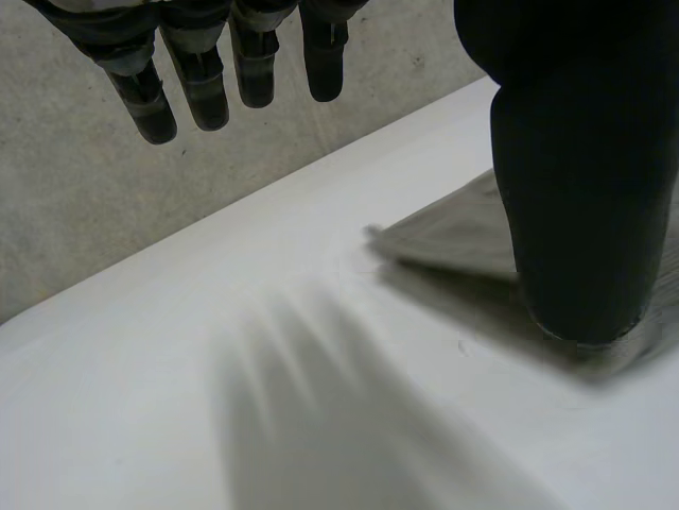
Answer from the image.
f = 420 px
### How far away does the point at [482, 318] sit from the point where this was shot?
A. 222 mm
B. 396 mm
C. 707 mm
D. 1262 mm
A. 222 mm

### Say the depth of the point at [174, 150].
A. 312 mm
B. 609 mm
C. 1190 mm
B. 609 mm

### What distance separates the point at [524, 475] from the camera?
A. 104 mm
B. 146 mm
C. 204 mm
B. 146 mm

### How far from the camera would you say the point at [357, 302] is?
A. 476 mm
B. 161 mm
C. 817 mm
D. 277 mm
D. 277 mm

### Of the point at [318, 315] and the point at [421, 26], which lies nearer to the camera?
A. the point at [421, 26]
B. the point at [318, 315]
B. the point at [318, 315]

### What distance is the point at [367, 143] from the camera at?
A. 1114 mm
B. 656 mm
B. 656 mm

### Find the real distance, not the image one, between the point at [318, 315] and the point at [421, 26].
A. 1034 mm
B. 621 mm
C. 373 mm
B. 621 mm

